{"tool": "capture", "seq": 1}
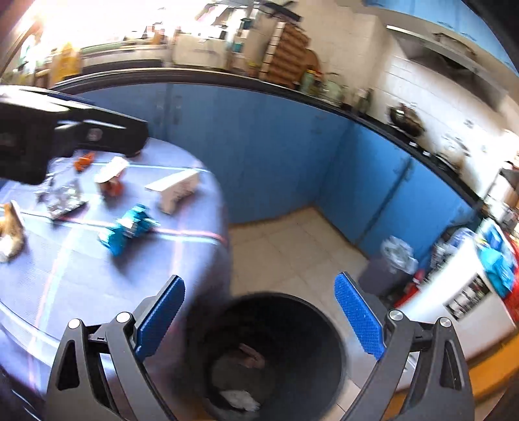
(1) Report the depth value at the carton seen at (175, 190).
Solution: 0.266 m
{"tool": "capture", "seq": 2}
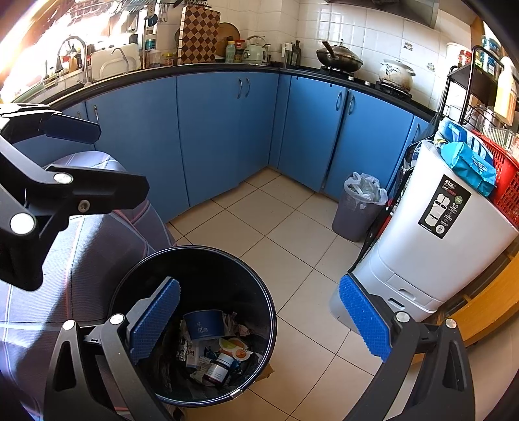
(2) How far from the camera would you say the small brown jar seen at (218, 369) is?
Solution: 0.294 m
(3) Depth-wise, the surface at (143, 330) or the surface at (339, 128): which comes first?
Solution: the surface at (143, 330)
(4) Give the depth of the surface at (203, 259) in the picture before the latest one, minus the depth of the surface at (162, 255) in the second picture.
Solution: -0.049 m
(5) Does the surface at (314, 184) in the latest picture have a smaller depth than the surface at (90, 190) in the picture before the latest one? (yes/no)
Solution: no
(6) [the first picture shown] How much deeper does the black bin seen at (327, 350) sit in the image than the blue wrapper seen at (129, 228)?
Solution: 0.071 m
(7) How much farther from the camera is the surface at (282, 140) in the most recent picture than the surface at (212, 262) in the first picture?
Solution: 1.062 m
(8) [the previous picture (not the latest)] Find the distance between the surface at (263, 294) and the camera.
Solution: 0.283 m
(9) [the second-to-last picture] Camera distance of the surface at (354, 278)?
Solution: 1.082 m
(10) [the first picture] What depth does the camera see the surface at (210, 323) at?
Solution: 0.236 m
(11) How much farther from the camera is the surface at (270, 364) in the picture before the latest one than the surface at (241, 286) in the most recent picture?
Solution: 0.071 m
